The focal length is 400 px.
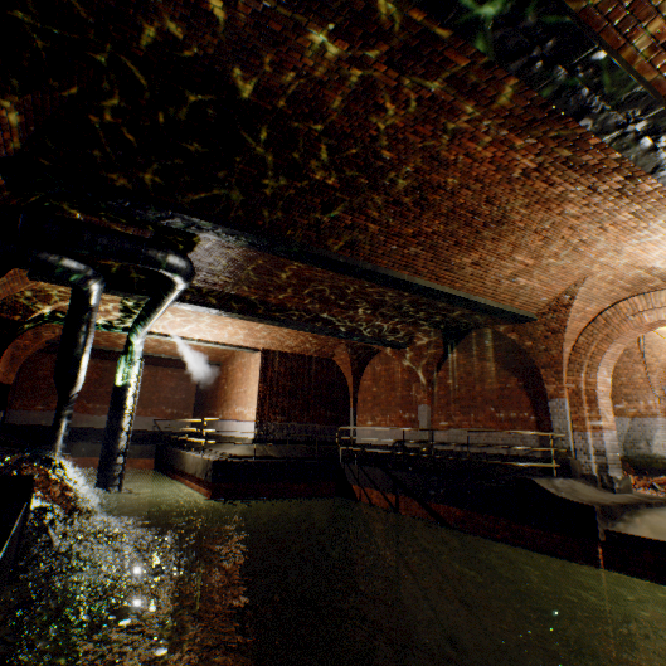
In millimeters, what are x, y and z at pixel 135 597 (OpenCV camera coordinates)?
(-7027, 9304, 14396)

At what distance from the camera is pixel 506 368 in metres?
13.2

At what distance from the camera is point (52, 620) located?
12178 millimetres

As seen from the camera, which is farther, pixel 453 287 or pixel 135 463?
pixel 135 463

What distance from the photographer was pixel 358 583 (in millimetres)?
14106

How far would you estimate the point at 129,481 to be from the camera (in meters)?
20.5

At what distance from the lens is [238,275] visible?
10.1 meters

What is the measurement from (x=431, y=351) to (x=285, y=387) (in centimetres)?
648

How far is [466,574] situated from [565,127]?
10.5 metres

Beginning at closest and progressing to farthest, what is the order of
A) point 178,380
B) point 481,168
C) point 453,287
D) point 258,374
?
point 481,168, point 453,287, point 258,374, point 178,380

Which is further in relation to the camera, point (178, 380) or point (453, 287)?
point (178, 380)

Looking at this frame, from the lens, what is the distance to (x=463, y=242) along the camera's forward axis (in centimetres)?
796

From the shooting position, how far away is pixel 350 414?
63.5ft

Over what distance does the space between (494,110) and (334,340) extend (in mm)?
12915

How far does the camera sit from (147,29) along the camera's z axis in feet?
12.3

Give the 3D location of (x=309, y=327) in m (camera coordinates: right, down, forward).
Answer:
(-0.81, -0.20, 13.16)

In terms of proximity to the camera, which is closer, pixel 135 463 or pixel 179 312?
pixel 179 312

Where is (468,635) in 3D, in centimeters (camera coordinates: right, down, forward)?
(328, 733, 1051)

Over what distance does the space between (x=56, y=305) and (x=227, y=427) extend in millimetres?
9520

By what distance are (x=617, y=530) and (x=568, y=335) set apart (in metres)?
4.81

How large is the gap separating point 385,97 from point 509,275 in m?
6.05

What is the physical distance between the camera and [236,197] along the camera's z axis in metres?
6.27

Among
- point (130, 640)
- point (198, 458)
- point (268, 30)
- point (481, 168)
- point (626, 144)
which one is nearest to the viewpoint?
point (268, 30)
